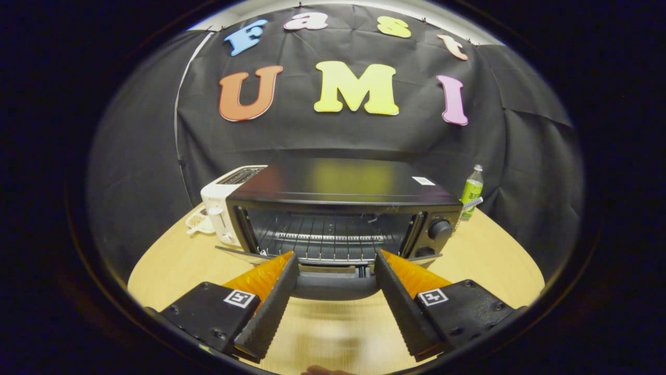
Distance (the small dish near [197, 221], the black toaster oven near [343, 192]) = 19 inches.
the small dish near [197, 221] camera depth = 15 inches.
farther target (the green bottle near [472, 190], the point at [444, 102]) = The point at [444, 102].
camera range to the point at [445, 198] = 8 inches.
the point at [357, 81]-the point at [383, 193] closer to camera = The point at [383, 193].
